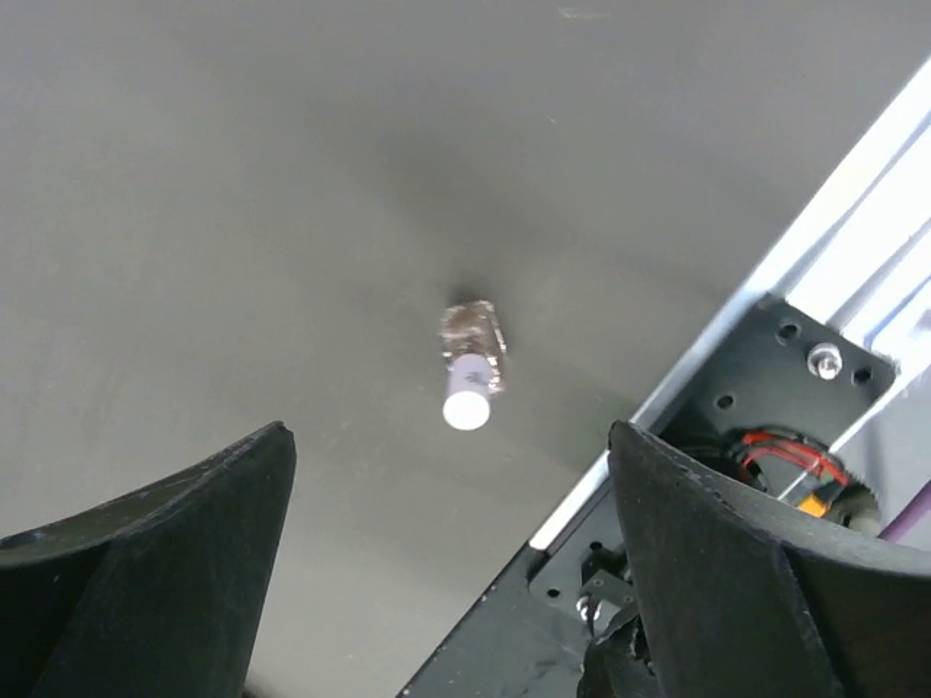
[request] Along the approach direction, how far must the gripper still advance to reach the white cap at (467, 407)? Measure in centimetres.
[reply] Approximately 3 cm
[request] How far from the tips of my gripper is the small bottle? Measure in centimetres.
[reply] Approximately 8 cm
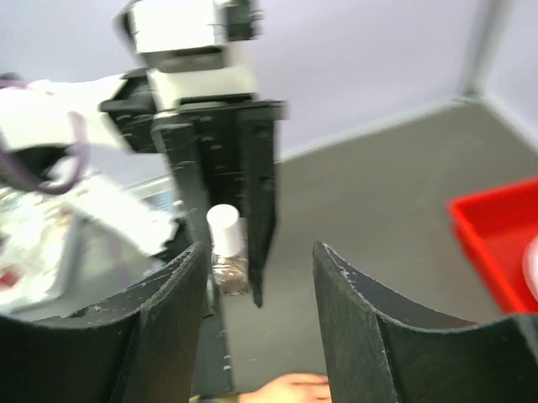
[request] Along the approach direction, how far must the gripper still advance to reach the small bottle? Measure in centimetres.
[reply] Approximately 2 cm
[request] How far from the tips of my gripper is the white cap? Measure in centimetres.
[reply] Approximately 4 cm
